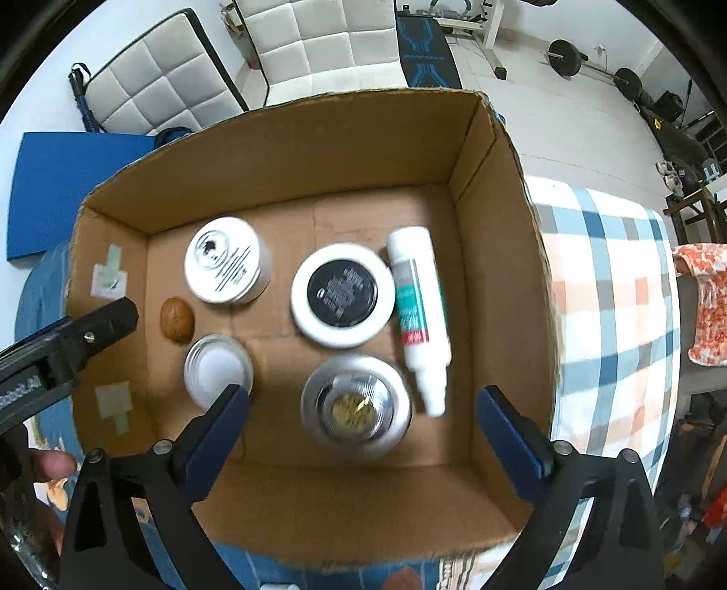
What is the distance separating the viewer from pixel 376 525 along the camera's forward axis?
13.3 centimetres

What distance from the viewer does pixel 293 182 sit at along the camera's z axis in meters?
0.20

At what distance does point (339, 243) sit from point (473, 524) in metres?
0.22

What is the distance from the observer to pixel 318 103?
12.6 cm

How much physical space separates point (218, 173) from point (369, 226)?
12.8 cm

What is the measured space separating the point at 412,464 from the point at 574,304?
199 mm

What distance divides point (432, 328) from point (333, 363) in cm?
6.8

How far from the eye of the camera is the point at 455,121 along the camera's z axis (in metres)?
0.14

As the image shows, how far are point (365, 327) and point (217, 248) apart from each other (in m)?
0.13

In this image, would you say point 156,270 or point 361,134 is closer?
point 361,134

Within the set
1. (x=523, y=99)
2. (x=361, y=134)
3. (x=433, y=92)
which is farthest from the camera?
(x=523, y=99)

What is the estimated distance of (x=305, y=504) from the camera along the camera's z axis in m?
0.16

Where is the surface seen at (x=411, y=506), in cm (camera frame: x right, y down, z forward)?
(3.2, 13.2, 14.9)

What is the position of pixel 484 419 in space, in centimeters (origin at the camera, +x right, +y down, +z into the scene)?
(4.7, 4.4, 9.6)

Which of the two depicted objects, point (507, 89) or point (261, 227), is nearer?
point (261, 227)

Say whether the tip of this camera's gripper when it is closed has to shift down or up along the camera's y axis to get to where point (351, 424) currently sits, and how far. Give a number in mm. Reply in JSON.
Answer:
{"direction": "down", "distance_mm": 32}

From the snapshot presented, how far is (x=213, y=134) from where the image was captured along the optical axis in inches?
5.22

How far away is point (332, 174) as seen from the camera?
200 mm

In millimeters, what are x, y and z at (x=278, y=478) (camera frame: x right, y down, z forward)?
(-69, 141, 192)

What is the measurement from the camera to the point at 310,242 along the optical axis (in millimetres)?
225

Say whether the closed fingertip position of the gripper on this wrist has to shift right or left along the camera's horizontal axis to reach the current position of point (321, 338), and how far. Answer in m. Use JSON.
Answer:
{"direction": "left", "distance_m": 0.029}

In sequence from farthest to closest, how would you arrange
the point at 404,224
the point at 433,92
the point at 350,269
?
the point at 404,224 → the point at 350,269 → the point at 433,92

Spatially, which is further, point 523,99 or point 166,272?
point 523,99

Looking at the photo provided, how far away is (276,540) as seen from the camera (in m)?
0.12

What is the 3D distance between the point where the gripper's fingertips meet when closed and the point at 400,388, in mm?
39

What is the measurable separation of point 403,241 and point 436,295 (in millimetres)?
43

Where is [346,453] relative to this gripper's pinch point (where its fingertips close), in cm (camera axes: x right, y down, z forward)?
(-1.1, 5.4, 2.7)
